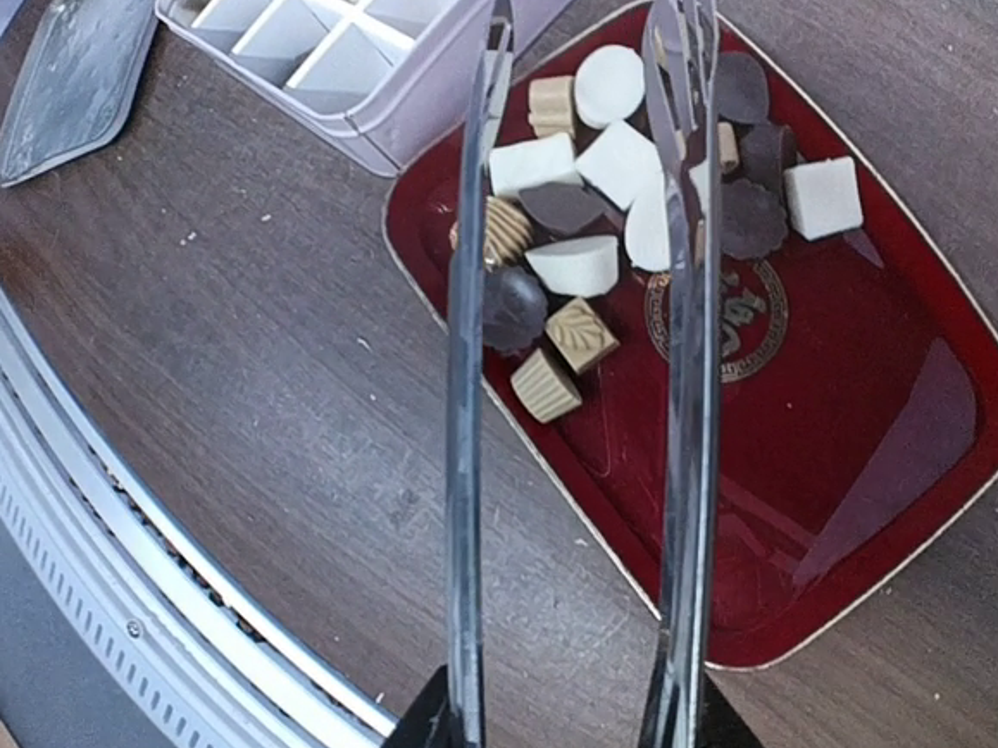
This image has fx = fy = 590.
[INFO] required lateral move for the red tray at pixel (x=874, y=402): right
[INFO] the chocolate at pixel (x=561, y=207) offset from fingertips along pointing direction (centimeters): 15.8
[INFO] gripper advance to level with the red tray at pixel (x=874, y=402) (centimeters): 12.2
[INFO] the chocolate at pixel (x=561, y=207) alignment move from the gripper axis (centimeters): 0.2 to the left, 5.9 up
